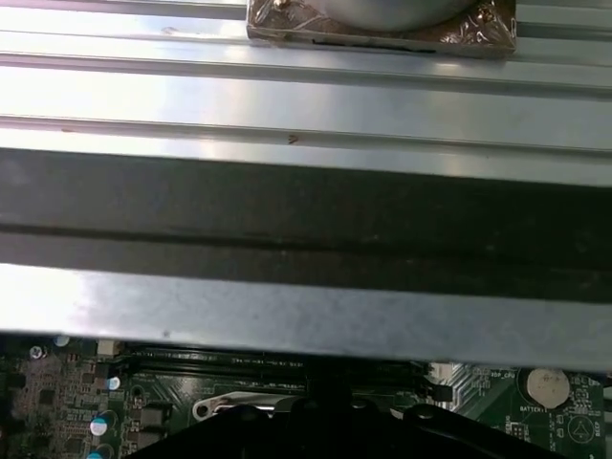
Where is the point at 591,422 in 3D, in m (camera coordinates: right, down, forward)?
(0.136, 0.089, 0.177)

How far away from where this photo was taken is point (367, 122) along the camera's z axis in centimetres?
22.3

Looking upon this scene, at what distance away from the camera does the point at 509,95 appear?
0.226m

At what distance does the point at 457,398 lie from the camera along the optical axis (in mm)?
178

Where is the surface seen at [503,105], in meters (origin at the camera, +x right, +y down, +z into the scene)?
(0.120, -0.077, 0.225)

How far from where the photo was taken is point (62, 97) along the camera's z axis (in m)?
0.223

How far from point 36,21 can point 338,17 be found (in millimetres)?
184

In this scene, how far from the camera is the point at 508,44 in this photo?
0.725 ft

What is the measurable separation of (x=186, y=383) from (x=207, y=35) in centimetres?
19.9

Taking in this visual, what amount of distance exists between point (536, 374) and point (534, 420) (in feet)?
0.075

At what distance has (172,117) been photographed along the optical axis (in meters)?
0.223

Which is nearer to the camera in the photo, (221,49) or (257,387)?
(257,387)

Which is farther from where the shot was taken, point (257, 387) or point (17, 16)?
point (17, 16)

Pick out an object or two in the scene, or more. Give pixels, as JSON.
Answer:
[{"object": "case wall", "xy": [306, 219]}]

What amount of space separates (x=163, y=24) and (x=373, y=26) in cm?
12.8

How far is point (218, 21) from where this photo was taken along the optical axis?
232 mm

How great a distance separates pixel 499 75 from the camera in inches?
8.96
